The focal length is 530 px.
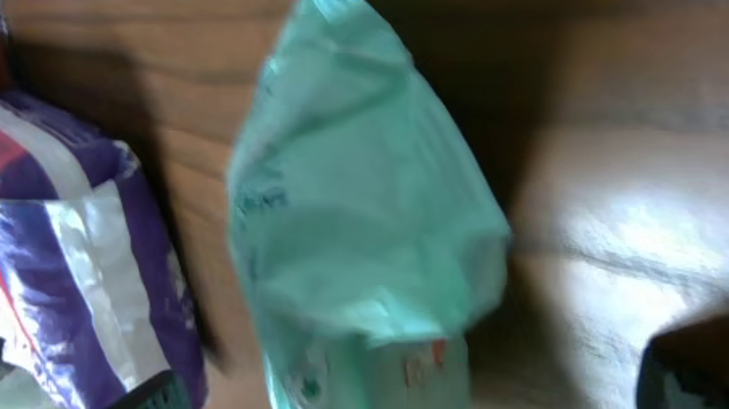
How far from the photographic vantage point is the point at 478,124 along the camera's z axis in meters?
0.096

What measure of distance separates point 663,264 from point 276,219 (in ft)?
0.207

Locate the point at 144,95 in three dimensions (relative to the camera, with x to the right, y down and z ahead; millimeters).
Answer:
(-74, -37, 181)

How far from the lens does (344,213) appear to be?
8.1 centimetres

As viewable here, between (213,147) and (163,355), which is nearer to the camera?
(213,147)

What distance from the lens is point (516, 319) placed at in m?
0.110

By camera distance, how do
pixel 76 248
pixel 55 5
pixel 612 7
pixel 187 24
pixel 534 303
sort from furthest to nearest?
pixel 55 5
pixel 76 248
pixel 187 24
pixel 534 303
pixel 612 7

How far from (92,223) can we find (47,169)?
2.1 cm

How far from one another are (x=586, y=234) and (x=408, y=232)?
0.033 metres

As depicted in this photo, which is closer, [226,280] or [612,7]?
[612,7]

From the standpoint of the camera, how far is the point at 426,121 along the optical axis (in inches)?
3.28

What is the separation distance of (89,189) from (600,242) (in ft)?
0.513

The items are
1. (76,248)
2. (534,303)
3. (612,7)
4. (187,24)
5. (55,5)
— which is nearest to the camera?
(612,7)

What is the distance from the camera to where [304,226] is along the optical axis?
0.268 feet

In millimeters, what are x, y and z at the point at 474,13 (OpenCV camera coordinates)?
(19, -32, 87)

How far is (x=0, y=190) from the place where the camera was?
0.163 m

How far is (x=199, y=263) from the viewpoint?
0.213 m

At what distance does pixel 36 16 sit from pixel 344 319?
0.204 metres

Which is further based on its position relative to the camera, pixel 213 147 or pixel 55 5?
pixel 55 5

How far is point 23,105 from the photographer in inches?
8.72

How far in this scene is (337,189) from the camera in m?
0.081

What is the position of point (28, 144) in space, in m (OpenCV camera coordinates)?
(-0.111, -0.020, 0.180)
